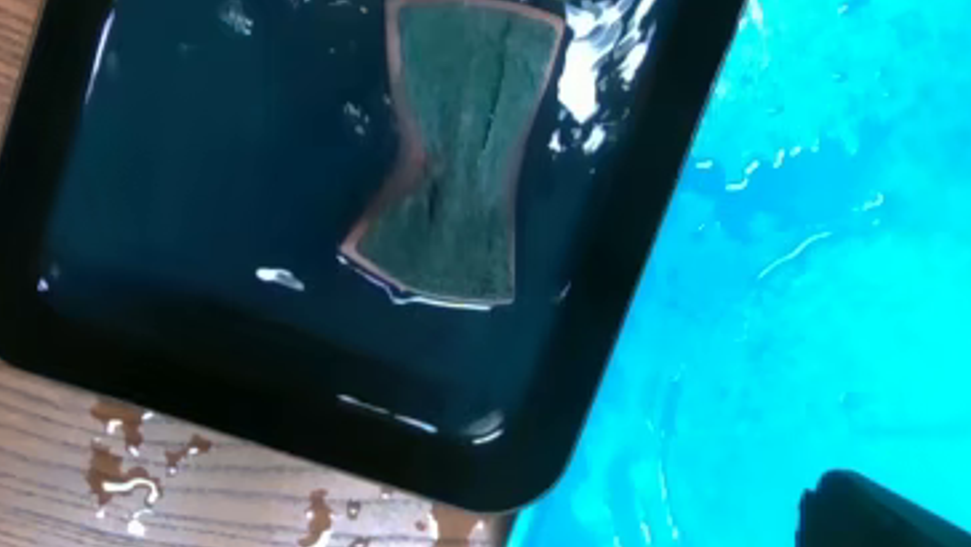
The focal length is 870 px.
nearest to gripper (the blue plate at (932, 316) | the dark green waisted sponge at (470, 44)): The dark green waisted sponge
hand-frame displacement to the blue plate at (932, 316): 18.9 cm to the right, 9.3 cm down and 17.8 cm forward
